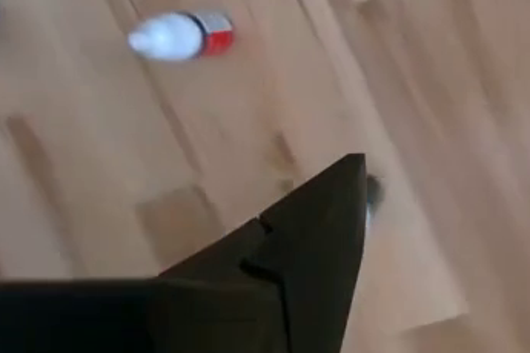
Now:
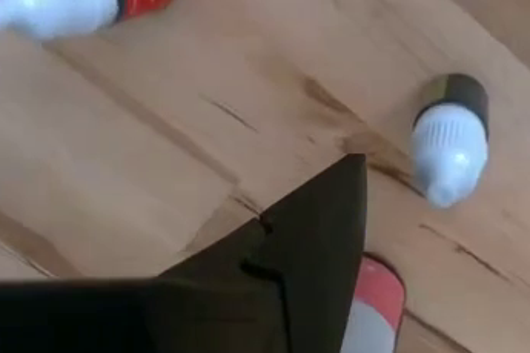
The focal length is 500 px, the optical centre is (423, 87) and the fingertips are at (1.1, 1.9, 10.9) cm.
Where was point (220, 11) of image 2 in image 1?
[250, 72]
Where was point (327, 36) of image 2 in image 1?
[305, 116]
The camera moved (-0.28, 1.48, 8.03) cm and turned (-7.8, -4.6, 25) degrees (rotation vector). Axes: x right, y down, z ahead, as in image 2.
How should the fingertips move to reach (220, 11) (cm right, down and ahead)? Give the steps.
Match in image 1: (250, 72)
Lens distortion: small
With the camera's turn undone = (250, 72) rotated by (7.8, 4.6, -25) degrees = (287, 71)
Shift in x = 287 − 220 = 67 px
Pixels from centre = 287 − 423 = -136 px
Depth = (focal length × move right − pixels from centre × move ahead) ÷ shift = (500 × (-0.28) − (-136) × 8.03) ÷ 67 = (-140 − (-1092.08)) ÷ 67 = 952.08 ÷ 67 = 14.2 cm
Right of the camera = (x − centre x) × depth ÷ focal length = (220 − 423) × 14.2 ÷ 500 = -5.8 cm
Down from the camera = (y − centre y) × depth ÷ focal length = (11 − 87) × 14.2 ÷ 500 = -2.2 cm
From the fingertips = (right, down, depth) − fingertips = (-5.8, -2.2, 14.2) − (1.1, 1.9, 10.9) = (-6.9, -4.1, 3.3) cm
Between the fingers? no
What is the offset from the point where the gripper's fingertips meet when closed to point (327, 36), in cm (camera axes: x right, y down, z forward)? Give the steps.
Match in image 1: (305, 116)
Lens distortion: small
With the camera's turn undone = (305, 116) rotated by (7.8, 4.6, -25) degrees = (354, 88)
Shift in y = 88 − 36 = 52 px
Pixels from centre = 88 − 87 = 1 px
Depth = (focal length × move down − pixels from centre × move ahead) ÷ shift = (500 × 1.48 − 1 × 8.03) ÷ 52 = (740 − 8.03) ÷ 52 = 731.97 ÷ 52 = 14.1 cm
Right of the camera = (x − centre x) × depth ÷ focal length = (327 − 423) × 14.1 ÷ 500 = -2.7 cm
Down from the camera = (y − centre y) × depth ÷ focal length = (36 − 87) × 14.1 ÷ 500 = -1.4 cm
From the fingertips = (right, down, depth) − fingertips = (-2.7, -1.4, 14.1) − (1.1, 1.9, 10.9) = (-3.8, -3.3, 3.2) cm
Between the fingers? no
